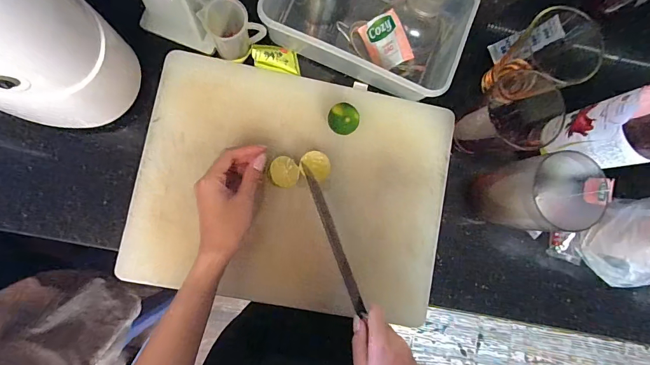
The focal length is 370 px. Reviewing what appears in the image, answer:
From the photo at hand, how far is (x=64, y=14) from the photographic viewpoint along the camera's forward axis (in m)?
0.330

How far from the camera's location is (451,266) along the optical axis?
20.57 inches

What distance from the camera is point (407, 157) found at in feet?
1.666

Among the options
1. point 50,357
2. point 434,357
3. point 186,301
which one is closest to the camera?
point 186,301

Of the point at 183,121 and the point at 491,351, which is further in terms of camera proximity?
the point at 491,351

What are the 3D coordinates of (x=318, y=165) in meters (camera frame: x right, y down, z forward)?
(-0.008, -0.021, 0.466)

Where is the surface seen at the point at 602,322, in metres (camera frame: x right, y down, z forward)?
(0.400, 0.201, 0.531)

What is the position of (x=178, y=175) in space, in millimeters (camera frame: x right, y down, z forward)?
(-186, -9, 468)

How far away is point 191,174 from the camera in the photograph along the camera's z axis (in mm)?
467

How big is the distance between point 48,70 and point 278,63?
251 millimetres

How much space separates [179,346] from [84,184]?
25.3cm

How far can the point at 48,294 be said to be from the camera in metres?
0.666

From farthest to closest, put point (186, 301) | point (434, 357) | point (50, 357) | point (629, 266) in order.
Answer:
1. point (434, 357)
2. point (50, 357)
3. point (629, 266)
4. point (186, 301)

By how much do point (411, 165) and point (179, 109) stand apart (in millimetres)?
316

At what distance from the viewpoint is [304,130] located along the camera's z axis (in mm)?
484

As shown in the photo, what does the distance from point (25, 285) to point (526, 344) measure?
1.539 m

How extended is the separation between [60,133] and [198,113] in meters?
0.180

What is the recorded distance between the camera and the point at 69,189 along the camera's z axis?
473mm

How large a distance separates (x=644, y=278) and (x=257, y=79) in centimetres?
55.5

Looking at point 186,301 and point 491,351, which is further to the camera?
point 491,351

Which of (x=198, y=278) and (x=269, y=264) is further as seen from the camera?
(x=269, y=264)

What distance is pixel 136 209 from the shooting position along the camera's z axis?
18.06 inches

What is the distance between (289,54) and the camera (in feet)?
1.654
